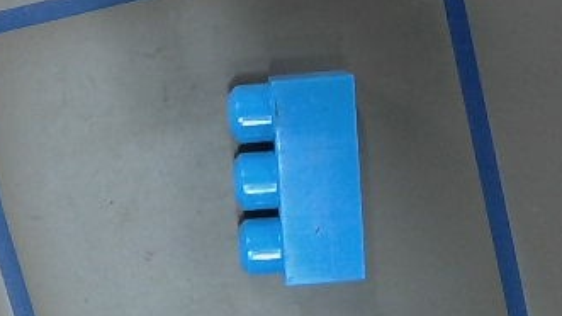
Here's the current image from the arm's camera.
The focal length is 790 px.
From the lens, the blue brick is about 35.6 cm away.
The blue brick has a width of 5.7 cm.
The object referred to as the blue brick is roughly 9.5 cm long.
